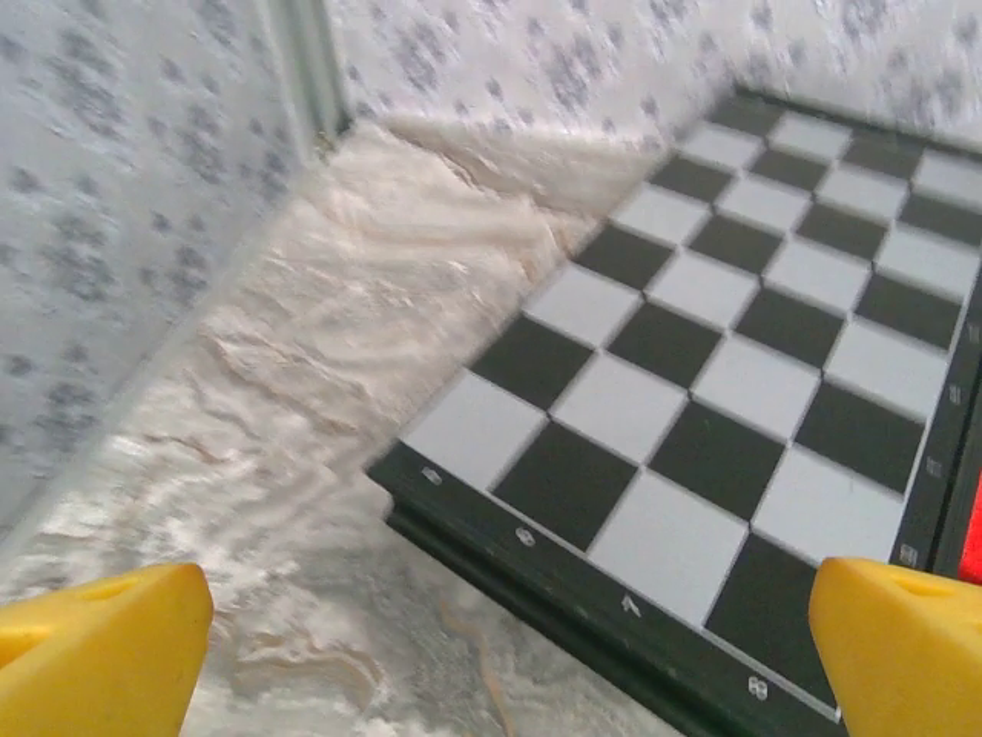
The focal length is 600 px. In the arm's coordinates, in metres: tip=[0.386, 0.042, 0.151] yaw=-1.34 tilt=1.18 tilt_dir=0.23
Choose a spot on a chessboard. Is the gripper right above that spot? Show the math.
Chessboard: pixel (737, 386)
Going straight down, the gripper lands at: (505, 730)
Gap right in the image ≈ 0.091 m
Gap up in the image ≈ 0.119 m
Image right, in the arm's axes = (cos(yaw), sin(yaw)) = (cos(-1.34), sin(-1.34)) = (0.229, -0.973)
Image up, in the arm's axes = (-sin(yaw), cos(yaw)) = (0.973, 0.229)
Move = gap right · image right + gap up · image up = 0.091 · (0.229, -0.973) + 0.119 · (0.973, 0.229) = (0.137, -0.061) m
Target = tip + move = (0.386, 0.042) + (0.137, -0.061) = (0.523, -0.019) m
Distance to move = √(0.137² + (-0.061)²) = 0.150 m
Lined up (within 0.02 m)? 0.150 ≥ 0.02, so no
